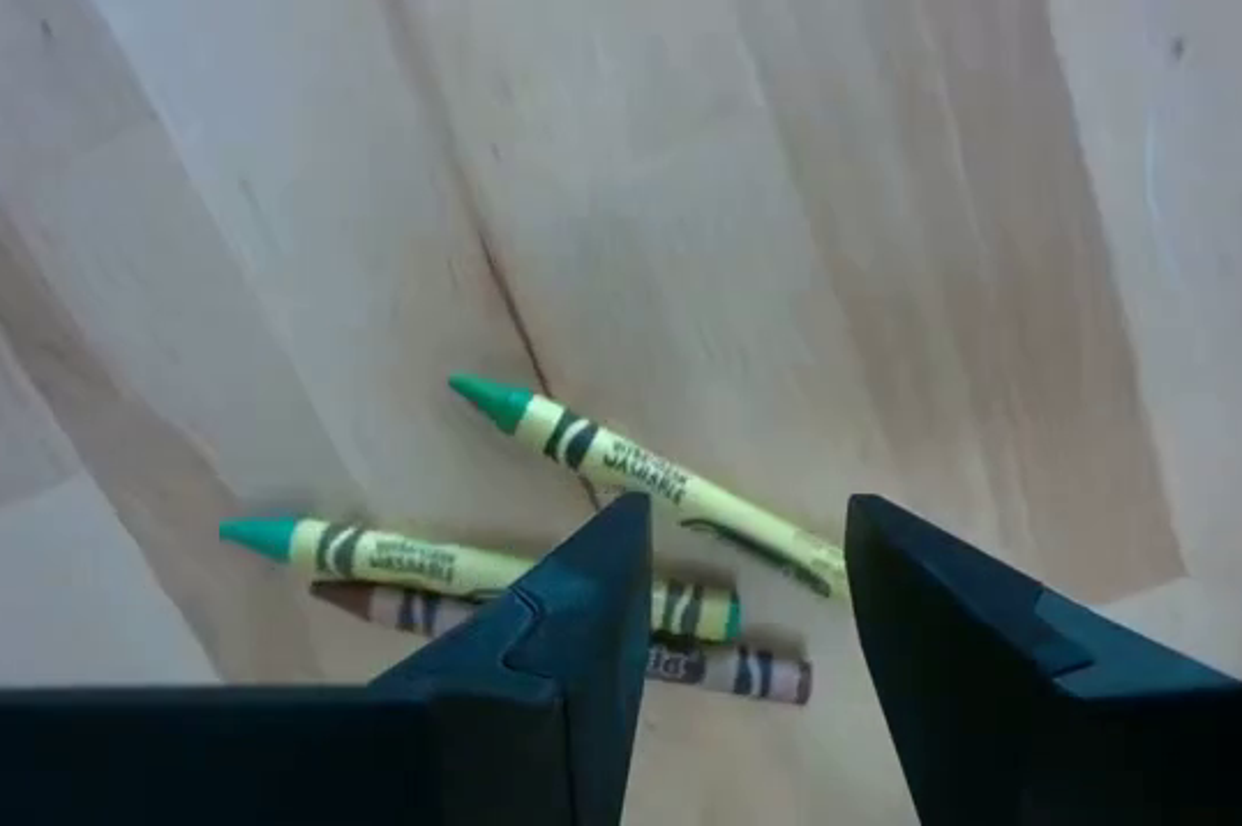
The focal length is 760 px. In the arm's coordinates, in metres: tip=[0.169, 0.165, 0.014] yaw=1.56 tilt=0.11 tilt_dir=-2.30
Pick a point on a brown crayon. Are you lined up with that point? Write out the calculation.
Brown crayon: at (742, 672)
Spot straight below the gripper: (773, 477)
Error right in the image ≈ -0.004 m
Error up in the image ≈ -0.037 m
Image right, in the arm's axes = (cos(yaw), sin(yaw)) = (cos(1.56), sin(1.56)) = (0.011, 1.000)
Image up, in the arm's axes = (-sin(yaw), cos(yaw)) = (-1.000, 0.011)
Move = error right × image right + error up × image up = -0.004 × (0.011, 1.000) + (-0.037) × (-1.000, 0.011) = (0.037, -0.004) m
Target = tip + move = (0.169, 0.165) + (0.037, -0.004) = (0.206, 0.161) m
Length of the move = √(0.037² + (-0.004)²) = 0.037 m
Lined up (within 0.02 m)? 0.037 ≥ 0.02, so no
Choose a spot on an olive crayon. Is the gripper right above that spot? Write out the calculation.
Olive crayon: at (573, 441)
Spot straight below the gripper: (773, 477)
Error right in the image ≈ -0.033 m
Error up in the image ≈ 0.008 m
Image right, in the arm's axes = (cos(yaw), sin(yaw)) = (cos(1.56), sin(1.56)) = (0.011, 1.000)
Image up, in the arm's axes = (-sin(yaw), cos(yaw)) = (-1.000, 0.011)
Move = error right × image right + error up × image up = -0.033 × (0.011, 1.000) + 0.008 × (-1.000, 0.011) = (-0.008, -0.033) m
Target = tip + move = (0.169, 0.165) + (-0.008, -0.033) = (0.161, 0.132) m
Length of the move = √((-0.008)² + (-0.033)²) = 0.034 m
Lined up (within 0.02 m)? 0.034 ≥ 0.02, so no
